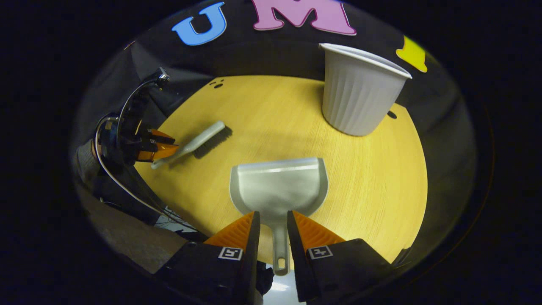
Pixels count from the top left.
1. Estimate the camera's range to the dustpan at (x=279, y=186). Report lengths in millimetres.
Somewhere near 275 mm.
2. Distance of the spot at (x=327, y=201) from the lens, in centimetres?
25.5 cm.
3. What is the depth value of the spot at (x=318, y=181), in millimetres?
Close to 266 mm.
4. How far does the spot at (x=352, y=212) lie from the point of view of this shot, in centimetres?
Close to 23.1 cm.
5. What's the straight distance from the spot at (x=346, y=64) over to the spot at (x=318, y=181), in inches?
That's roughly 11.0 in.
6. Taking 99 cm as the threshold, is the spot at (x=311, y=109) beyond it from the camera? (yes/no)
no
